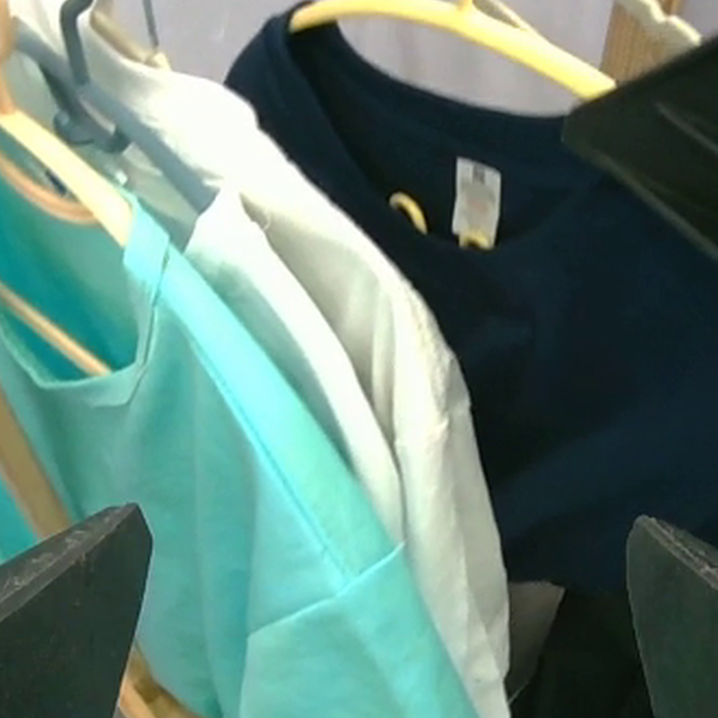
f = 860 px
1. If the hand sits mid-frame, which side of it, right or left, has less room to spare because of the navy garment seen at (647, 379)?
right
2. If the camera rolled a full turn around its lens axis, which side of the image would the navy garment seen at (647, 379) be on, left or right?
right
